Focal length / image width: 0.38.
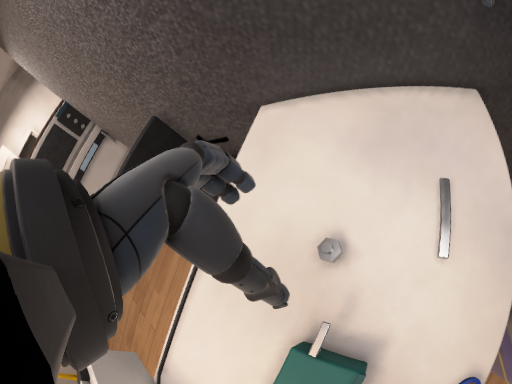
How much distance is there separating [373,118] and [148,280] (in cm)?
232.2

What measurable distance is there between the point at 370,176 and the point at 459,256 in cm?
20.6

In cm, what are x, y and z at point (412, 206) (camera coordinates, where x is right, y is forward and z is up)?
(24.4, 23.9, -2.3)

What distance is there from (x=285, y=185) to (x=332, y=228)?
139 mm

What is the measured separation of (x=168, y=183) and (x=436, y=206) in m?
0.34

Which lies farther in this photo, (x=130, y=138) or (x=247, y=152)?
(x=130, y=138)

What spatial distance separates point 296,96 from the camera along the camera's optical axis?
0.52 meters

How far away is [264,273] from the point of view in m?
0.10

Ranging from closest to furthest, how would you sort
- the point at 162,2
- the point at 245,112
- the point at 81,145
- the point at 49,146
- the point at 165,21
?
1. the point at 162,2
2. the point at 165,21
3. the point at 245,112
4. the point at 49,146
5. the point at 81,145

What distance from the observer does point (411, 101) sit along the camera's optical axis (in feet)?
1.00

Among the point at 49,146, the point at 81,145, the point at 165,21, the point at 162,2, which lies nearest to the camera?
the point at 162,2

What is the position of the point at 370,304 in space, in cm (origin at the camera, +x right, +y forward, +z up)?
(16.2, 21.5, -16.0)

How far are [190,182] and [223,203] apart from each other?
0.40 meters

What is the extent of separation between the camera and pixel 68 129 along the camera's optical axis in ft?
3.56

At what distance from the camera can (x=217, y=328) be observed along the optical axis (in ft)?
1.07

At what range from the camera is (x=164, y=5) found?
1.005 ft

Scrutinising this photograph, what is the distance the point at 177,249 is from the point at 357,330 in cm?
28.1

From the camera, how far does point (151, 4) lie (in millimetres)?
300

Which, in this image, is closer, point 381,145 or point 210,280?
point 381,145

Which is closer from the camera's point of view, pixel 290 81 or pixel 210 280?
pixel 210 280

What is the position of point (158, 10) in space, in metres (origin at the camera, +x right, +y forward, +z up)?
(-0.262, 0.321, 0.488)

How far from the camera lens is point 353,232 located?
0.28 metres

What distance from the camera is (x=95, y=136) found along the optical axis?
1.30 metres
